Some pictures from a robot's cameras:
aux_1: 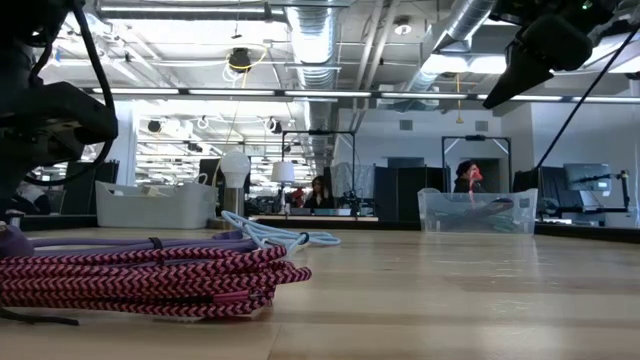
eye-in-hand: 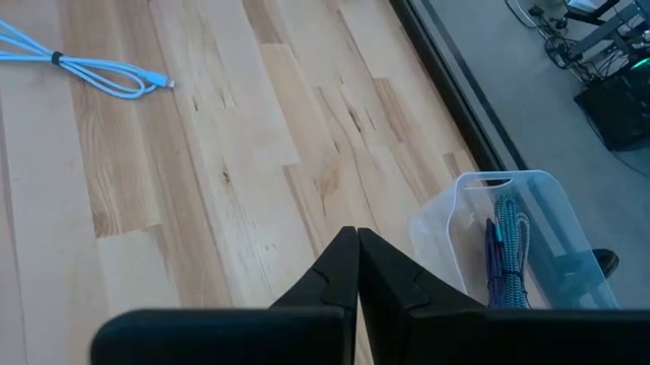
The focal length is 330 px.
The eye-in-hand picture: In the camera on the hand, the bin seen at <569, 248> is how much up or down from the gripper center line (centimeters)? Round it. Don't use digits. Down twelve centimetres
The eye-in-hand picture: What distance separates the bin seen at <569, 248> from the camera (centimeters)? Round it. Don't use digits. Thirty-three centimetres
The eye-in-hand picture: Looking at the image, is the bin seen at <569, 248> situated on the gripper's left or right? Right
